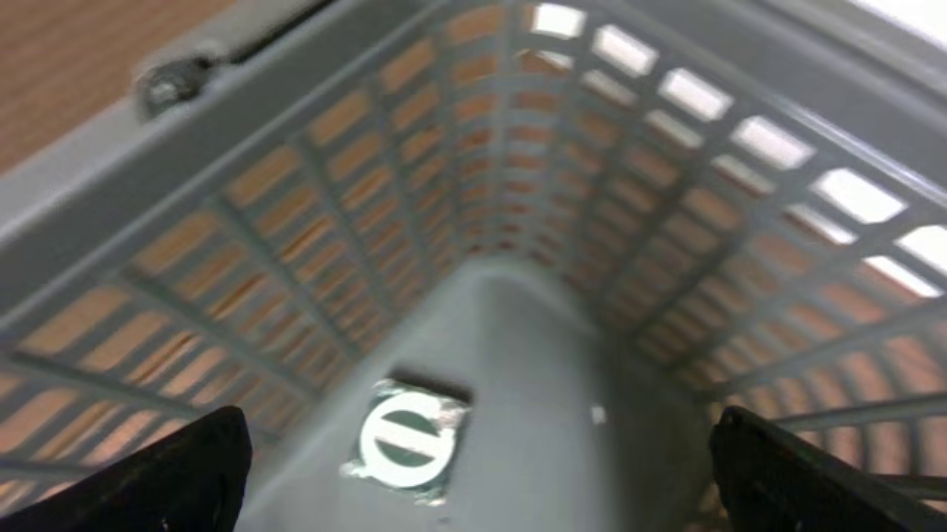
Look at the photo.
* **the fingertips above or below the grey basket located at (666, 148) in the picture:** below
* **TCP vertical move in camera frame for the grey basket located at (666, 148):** up
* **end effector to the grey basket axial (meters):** 0.145
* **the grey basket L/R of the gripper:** right
